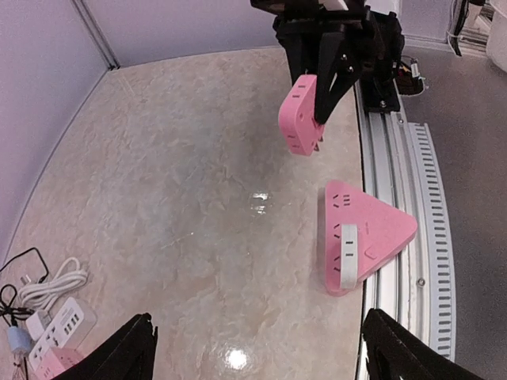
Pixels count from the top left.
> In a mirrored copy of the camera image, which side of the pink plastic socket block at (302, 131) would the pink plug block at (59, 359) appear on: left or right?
right
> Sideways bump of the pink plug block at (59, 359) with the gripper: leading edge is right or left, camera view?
left
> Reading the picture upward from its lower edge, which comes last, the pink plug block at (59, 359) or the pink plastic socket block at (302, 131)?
the pink plastic socket block
